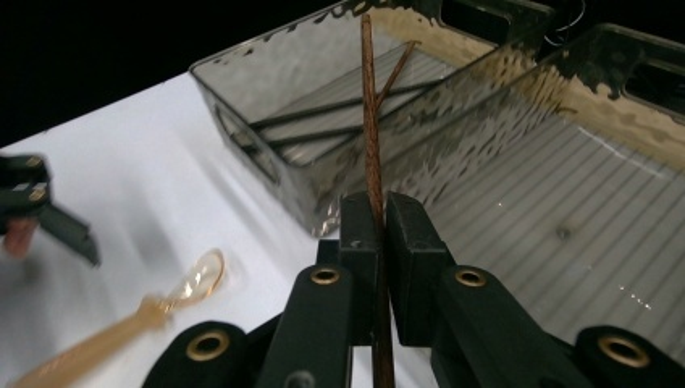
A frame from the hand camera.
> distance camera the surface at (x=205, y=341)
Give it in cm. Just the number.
5.6
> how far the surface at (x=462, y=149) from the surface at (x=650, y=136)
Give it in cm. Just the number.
16.0
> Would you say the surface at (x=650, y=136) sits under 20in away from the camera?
Yes.
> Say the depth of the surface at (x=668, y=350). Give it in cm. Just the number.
18.4
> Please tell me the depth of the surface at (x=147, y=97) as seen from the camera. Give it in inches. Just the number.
15.1
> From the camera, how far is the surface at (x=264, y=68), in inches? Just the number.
12.4
